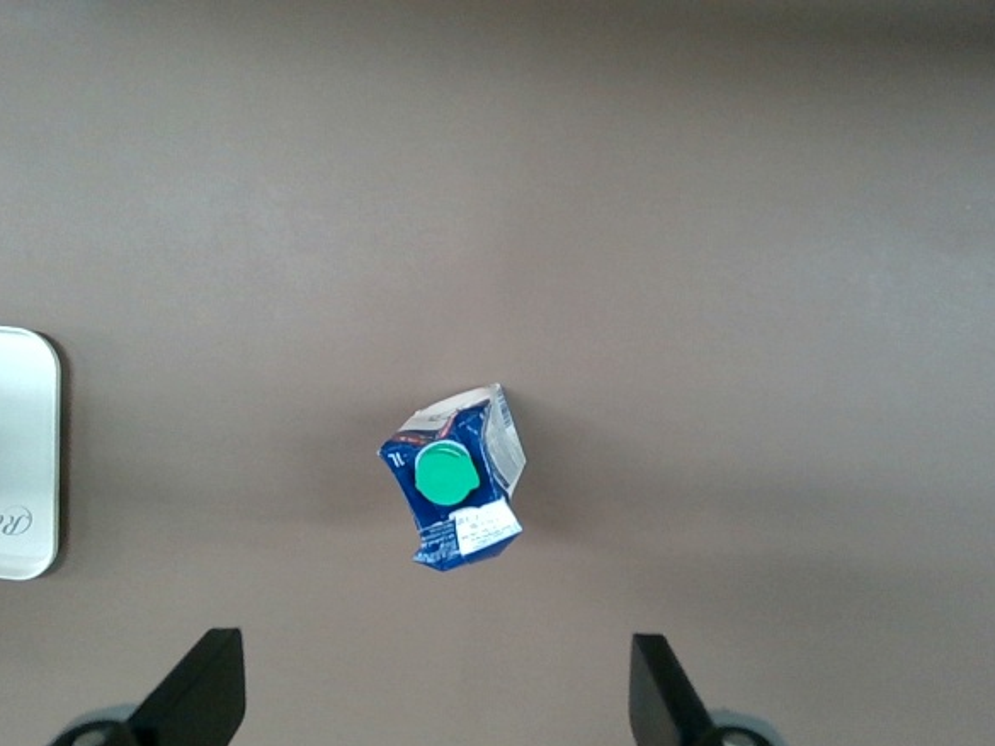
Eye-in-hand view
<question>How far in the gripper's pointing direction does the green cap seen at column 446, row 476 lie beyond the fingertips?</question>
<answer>18.4 cm.</answer>
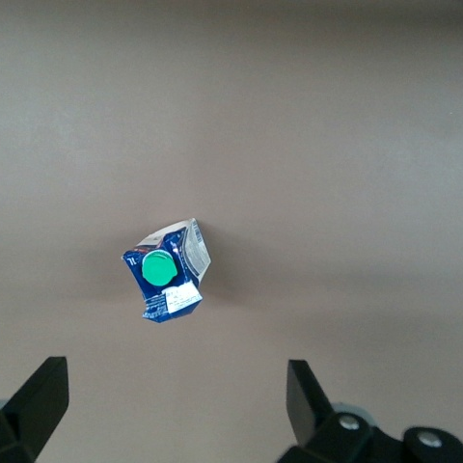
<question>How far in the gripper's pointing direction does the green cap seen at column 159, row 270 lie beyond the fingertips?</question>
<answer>19.1 cm.</answer>
